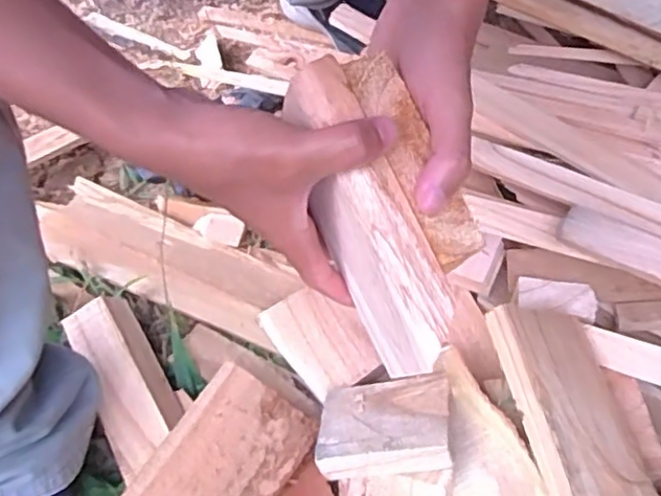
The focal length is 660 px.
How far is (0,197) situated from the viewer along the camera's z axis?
1.461ft

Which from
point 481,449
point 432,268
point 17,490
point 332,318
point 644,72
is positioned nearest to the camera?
point 432,268

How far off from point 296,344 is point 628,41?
0.54 meters

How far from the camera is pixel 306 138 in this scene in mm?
324

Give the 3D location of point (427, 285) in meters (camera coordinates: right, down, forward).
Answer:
(0.050, 0.019, 0.328)

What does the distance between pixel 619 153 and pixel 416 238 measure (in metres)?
0.44

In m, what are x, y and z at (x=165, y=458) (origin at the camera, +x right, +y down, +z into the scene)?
(-0.137, 0.179, 0.570)

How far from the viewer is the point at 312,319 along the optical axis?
0.74 m

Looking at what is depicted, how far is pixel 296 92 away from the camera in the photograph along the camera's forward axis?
35.4 centimetres

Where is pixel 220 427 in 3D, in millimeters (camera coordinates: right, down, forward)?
(-97, 162, 602)

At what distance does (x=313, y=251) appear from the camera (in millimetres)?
383

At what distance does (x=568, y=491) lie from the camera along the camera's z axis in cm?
52.5

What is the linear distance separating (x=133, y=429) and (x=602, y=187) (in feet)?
1.66

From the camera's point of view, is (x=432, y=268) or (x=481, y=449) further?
(x=481, y=449)

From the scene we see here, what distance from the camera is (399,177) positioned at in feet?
1.11

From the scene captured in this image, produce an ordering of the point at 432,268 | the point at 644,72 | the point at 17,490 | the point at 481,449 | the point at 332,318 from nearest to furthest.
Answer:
the point at 432,268, the point at 17,490, the point at 481,449, the point at 332,318, the point at 644,72

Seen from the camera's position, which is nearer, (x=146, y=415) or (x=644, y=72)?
(x=146, y=415)

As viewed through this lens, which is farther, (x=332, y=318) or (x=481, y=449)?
(x=332, y=318)

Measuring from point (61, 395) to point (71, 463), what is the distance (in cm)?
6.1

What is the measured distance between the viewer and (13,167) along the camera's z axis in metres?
0.45

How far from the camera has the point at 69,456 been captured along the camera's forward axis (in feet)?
1.88

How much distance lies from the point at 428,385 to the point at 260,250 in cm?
29.4

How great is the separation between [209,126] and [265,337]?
45.6 cm
